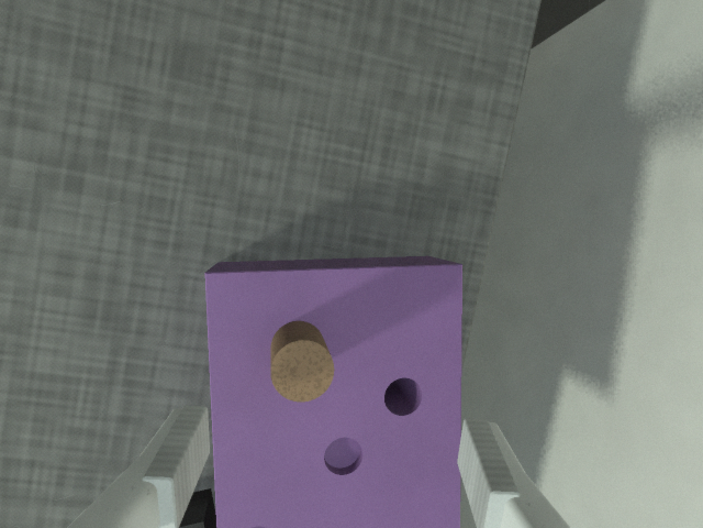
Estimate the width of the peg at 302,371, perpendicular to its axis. 2.5 cm
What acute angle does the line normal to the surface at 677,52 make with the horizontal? 0 deg
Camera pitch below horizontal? 79 deg
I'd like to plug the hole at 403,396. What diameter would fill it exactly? 1.9 cm
